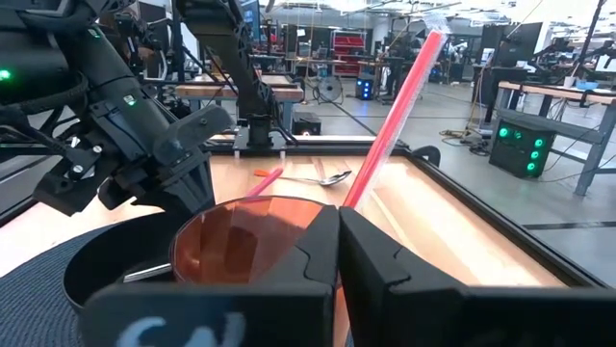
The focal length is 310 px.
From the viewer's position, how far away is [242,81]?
618mm

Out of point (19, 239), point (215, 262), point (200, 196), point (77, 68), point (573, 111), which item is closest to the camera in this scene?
point (215, 262)

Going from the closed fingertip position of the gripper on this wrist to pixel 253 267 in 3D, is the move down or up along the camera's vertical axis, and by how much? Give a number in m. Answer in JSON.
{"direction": "down", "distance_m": 0.041}

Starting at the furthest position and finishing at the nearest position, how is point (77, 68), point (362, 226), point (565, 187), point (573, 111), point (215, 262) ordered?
1. point (573, 111)
2. point (565, 187)
3. point (77, 68)
4. point (215, 262)
5. point (362, 226)

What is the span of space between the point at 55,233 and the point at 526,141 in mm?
3407

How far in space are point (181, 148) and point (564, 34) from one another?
469.1 cm

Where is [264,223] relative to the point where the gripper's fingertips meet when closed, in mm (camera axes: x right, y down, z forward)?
(-37, 13, 89)

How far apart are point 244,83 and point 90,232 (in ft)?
1.218

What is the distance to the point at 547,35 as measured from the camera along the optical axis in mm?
3511

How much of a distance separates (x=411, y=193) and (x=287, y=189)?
0.841 ft

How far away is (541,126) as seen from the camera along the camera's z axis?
2.742 m

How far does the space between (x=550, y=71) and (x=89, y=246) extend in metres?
4.336

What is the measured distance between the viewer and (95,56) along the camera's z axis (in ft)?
0.755

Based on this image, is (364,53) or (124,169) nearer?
(124,169)

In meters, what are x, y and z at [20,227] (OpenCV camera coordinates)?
(-0.431, 0.082, 0.467)

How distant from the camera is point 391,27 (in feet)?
16.359

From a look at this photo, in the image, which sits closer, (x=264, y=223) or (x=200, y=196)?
(x=264, y=223)

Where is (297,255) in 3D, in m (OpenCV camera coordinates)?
(-0.002, 0.018, 0.070)

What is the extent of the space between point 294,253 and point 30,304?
39.2 cm

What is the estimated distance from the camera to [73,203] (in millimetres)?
244

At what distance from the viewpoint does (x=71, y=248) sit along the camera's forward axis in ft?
1.341

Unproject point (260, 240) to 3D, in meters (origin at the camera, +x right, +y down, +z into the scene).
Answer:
(-0.029, 0.042, 0.198)

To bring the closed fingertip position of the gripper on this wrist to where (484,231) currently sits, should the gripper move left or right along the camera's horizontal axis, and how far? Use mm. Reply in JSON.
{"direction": "right", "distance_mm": 279}

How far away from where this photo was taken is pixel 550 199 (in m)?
2.537

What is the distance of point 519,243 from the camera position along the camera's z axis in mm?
461

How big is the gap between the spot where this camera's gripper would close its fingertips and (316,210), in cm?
7.8

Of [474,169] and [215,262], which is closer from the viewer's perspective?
[215,262]
